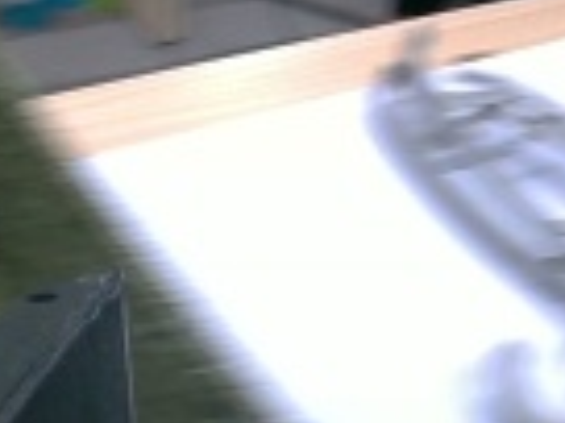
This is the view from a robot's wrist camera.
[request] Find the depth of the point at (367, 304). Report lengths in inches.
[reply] 15.7 in
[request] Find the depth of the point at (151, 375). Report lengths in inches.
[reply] 10.0 in
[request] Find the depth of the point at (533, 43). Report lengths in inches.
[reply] 25.3 in
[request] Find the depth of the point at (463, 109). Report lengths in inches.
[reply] 19.4 in
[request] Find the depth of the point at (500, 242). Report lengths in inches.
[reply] 16.9 in
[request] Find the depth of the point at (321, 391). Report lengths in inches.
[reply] 14.1 in
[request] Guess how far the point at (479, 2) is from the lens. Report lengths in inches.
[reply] 62.3 in
